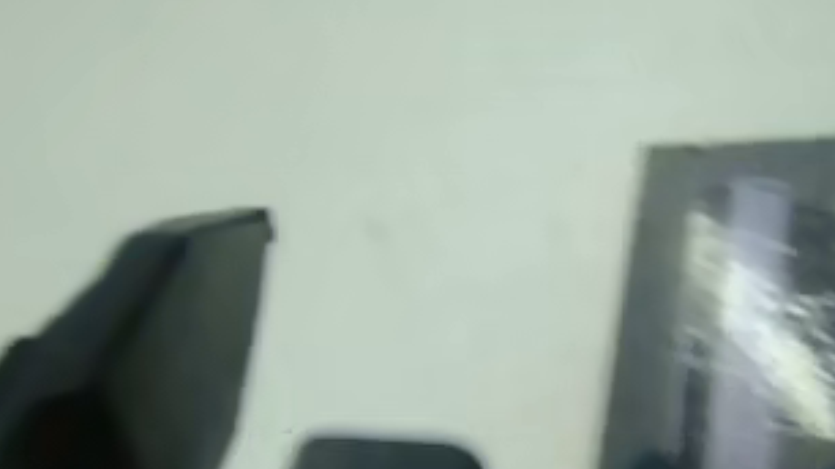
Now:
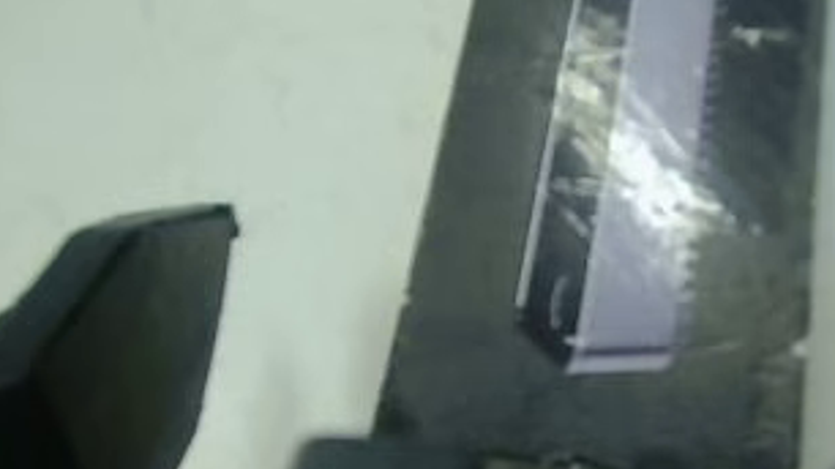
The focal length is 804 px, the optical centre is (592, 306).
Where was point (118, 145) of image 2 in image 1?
[382, 381]
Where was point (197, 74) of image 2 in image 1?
[432, 328]
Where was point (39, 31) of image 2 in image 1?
[322, 301]
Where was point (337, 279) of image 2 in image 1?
out of view
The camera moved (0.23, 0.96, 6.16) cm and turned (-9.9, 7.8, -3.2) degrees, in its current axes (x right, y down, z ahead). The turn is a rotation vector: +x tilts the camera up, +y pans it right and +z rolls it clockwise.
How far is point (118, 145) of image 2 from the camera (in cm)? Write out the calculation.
Match in image 1: (382, 381)
Lens distortion: small
With the camera's turn undone = (382, 381) rotated by (9.9, -7.8, 3.2) degrees = (260, 226)
Disparity in x = 260 - 118 = 142 px
Pixels from centre = 260 - 592 = -332 px
Depth = (focal length * move right - pixels from centre * move ahead) / disparity = (804 * 0.23 - (-332) * 6.16) / 142 = (184.92 - (-2045.12)) / 142 = 2230.04 / 142 = 15.7 cm
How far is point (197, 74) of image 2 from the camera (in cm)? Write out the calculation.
Match in image 1: (432, 328)
Lens distortion: small
With the camera's turn undone = (432, 328) rotated by (9.9, -7.8, 3.2) degrees = (314, 174)
Disparity in x = 314 - 197 = 117 px
Pixels from centre = 314 - 592 = -278 px
Depth = (focal length * move right - pixels from centre * move ahead) / disparity = (804 * 0.23 - (-278) * 6.16) / 117 = (184.92 - (-1712.48)) / 117 = 1897.4 / 117 = 16.2 cm
